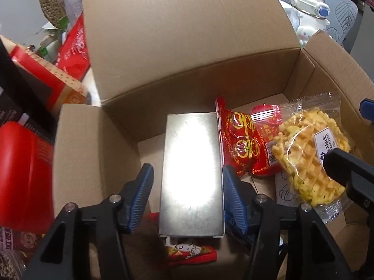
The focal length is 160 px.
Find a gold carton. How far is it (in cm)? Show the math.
Pixel: (192, 171)
Edge pixels: (162, 175), (222, 175)
Size in the image = 222 − 162 = 60 px
True size ≈ 4.4 cm
Distance from the camera = focal length × true size ÷ size in the image = 160 × 4.4 ÷ 60 = 11.7 cm
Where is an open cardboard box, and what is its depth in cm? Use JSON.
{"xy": [187, 35], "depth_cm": 12.9}
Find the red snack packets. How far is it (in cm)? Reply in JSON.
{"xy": [242, 147], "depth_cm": 15.0}
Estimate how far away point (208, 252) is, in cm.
10.8
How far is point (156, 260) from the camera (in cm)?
11.2
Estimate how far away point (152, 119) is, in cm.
17.4
